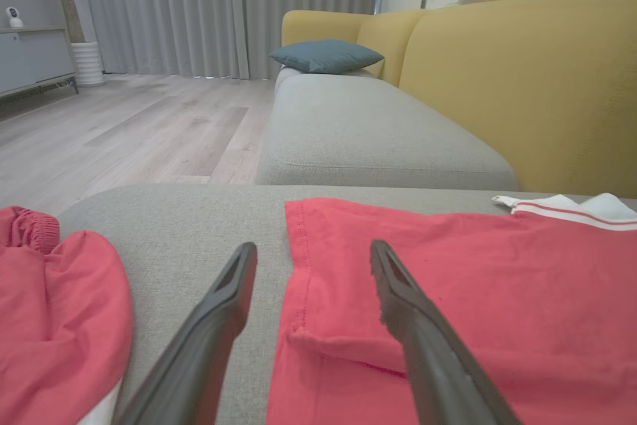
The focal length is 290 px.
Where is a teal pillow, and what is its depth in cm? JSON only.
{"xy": [324, 56], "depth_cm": 148.2}
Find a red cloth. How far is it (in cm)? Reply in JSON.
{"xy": [32, 298], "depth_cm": 18.7}
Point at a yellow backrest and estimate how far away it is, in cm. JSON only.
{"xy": [554, 74], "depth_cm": 56.9}
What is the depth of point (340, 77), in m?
1.308
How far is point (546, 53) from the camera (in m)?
0.591
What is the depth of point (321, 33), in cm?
242.8
